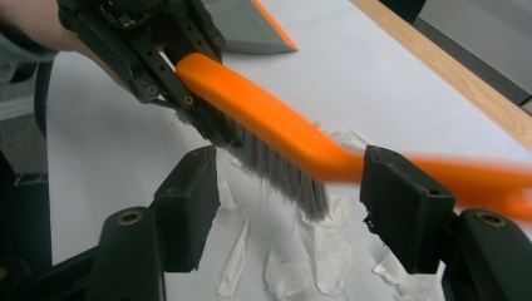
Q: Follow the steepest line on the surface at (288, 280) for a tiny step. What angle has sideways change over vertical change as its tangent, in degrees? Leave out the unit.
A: 89
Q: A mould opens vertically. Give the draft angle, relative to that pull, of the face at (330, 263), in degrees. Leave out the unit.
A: 87
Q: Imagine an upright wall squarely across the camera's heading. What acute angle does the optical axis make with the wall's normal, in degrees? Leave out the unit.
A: 55
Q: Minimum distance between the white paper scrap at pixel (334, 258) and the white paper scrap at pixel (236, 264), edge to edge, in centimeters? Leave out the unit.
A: 5.9
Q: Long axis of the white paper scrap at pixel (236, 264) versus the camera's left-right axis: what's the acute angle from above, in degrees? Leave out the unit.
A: 71
